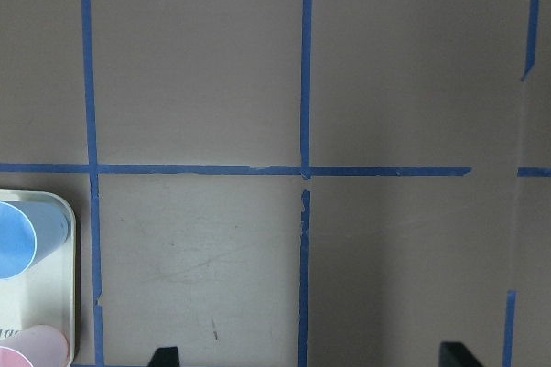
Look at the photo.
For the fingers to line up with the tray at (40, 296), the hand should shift 29 cm left.
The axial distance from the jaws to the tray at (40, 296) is 33 cm.
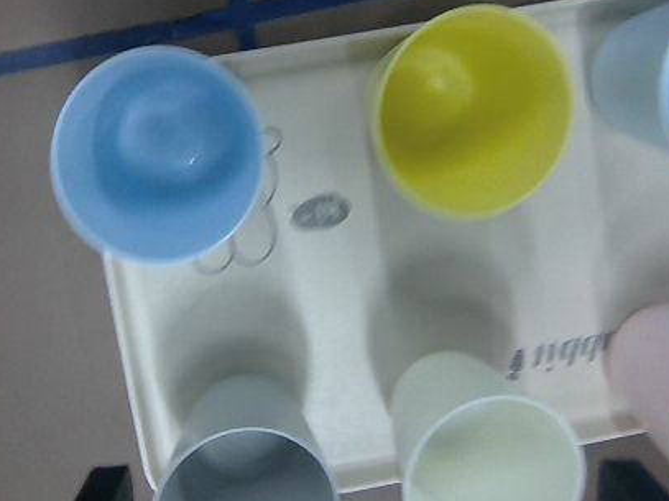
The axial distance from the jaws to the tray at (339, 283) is 22 cm.
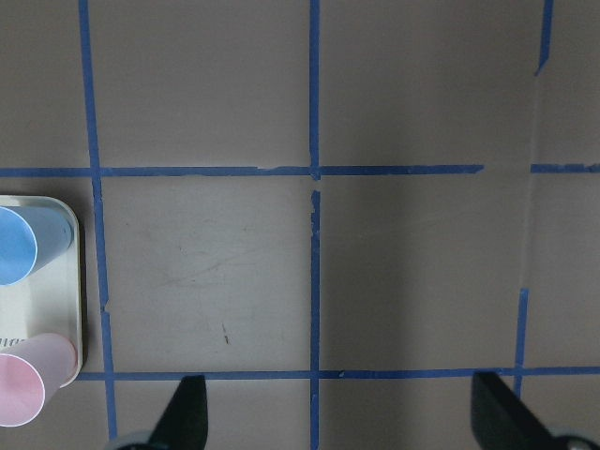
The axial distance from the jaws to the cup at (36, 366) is 25 cm.
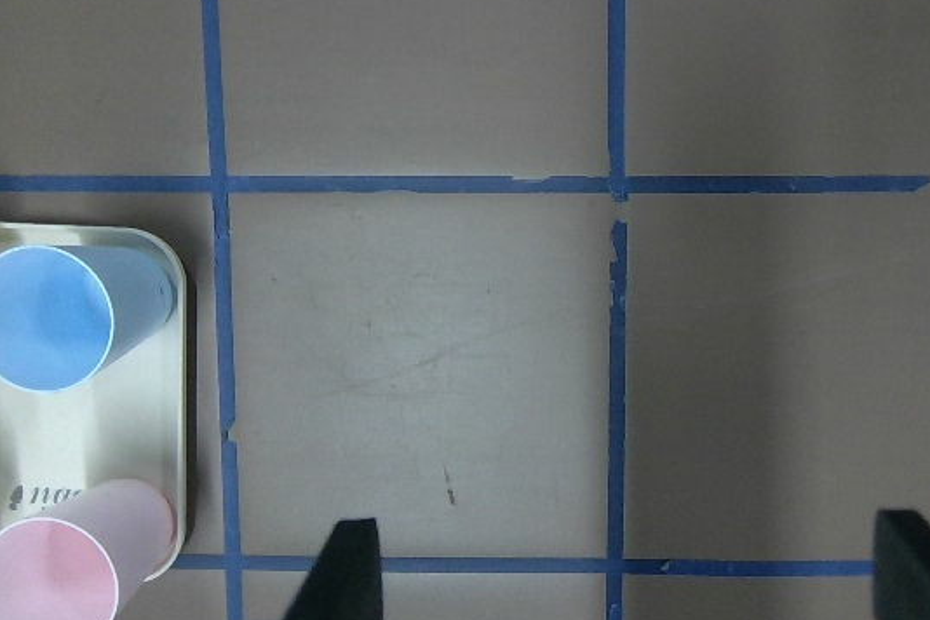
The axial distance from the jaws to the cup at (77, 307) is 30 cm.
